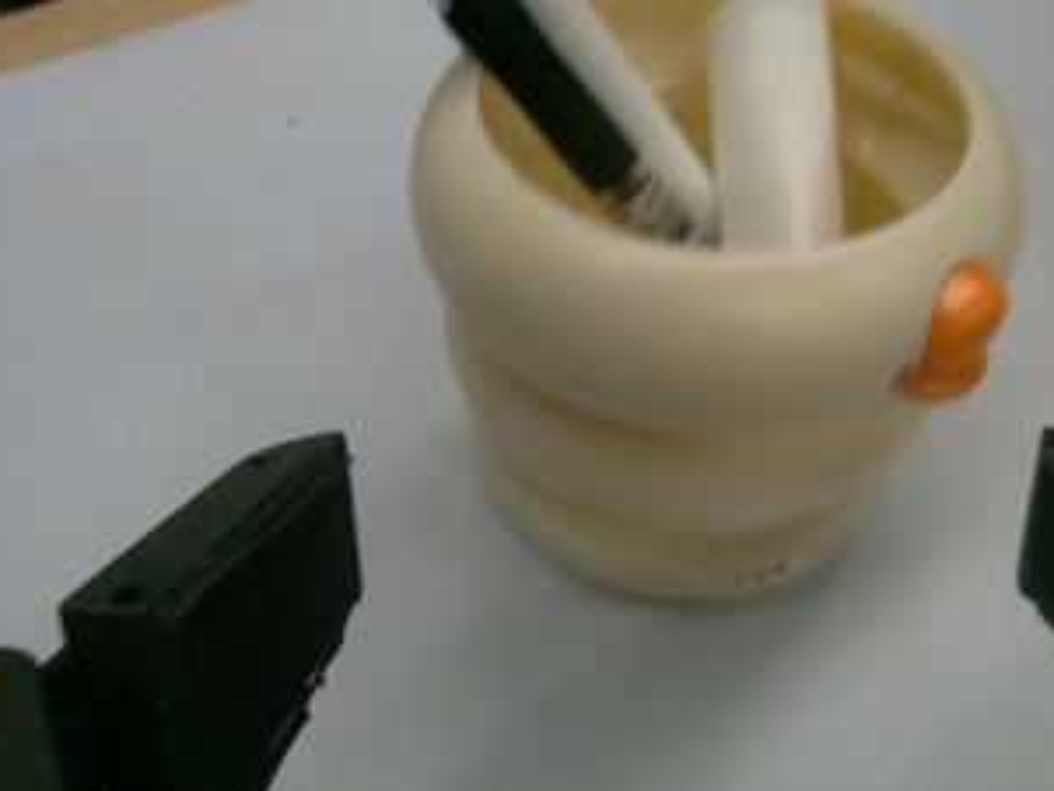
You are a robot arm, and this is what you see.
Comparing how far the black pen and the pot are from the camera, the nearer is the pot.
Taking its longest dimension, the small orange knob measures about 20 millimetres.
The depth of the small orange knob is 105 millimetres.
